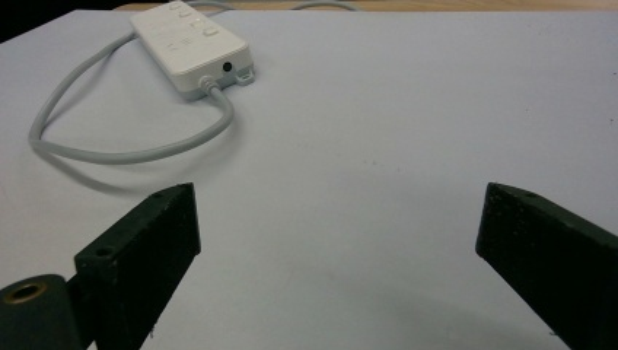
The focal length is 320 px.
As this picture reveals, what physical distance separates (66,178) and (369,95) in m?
0.23

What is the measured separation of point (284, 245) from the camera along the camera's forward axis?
0.16m

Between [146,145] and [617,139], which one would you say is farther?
[146,145]

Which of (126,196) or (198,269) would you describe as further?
(126,196)

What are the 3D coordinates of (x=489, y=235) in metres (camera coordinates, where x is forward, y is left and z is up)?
(0.090, -0.051, -0.017)

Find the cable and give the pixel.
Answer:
(130,156)

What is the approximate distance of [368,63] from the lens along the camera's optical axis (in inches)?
10.80

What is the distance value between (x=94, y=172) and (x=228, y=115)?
104mm

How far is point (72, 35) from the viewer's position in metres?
0.47

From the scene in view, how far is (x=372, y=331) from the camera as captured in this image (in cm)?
12.3

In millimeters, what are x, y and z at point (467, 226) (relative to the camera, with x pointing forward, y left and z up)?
(148, -75, -24)

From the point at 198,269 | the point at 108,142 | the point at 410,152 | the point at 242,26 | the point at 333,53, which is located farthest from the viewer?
the point at 242,26

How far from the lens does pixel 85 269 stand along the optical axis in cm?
5.7

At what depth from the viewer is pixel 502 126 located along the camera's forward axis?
0.632ft

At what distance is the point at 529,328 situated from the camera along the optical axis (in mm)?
115

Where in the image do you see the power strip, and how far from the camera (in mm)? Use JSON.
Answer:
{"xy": [191, 44], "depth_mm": 288}

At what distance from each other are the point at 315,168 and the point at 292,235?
4.8 cm

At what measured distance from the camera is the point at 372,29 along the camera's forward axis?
32.1 cm
